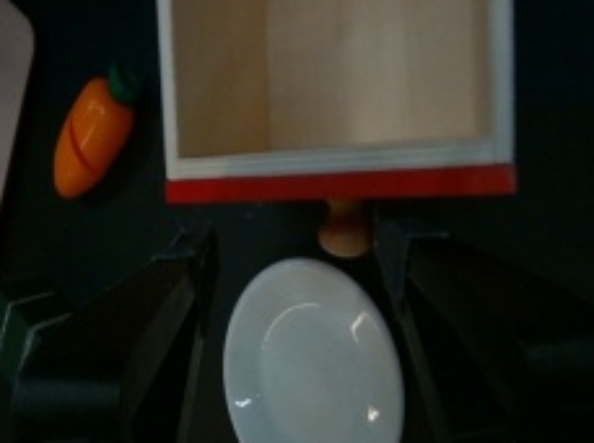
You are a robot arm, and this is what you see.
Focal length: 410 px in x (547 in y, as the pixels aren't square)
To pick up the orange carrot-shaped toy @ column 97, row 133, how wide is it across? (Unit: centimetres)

Approximately 3.6 cm.

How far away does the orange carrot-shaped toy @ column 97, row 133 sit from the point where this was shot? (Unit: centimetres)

About 23.5 cm from the camera.

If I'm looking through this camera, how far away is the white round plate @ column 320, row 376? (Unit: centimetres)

It's 20.0 cm away.

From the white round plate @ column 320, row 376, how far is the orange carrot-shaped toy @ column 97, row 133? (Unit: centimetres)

Approximately 16.0 cm.

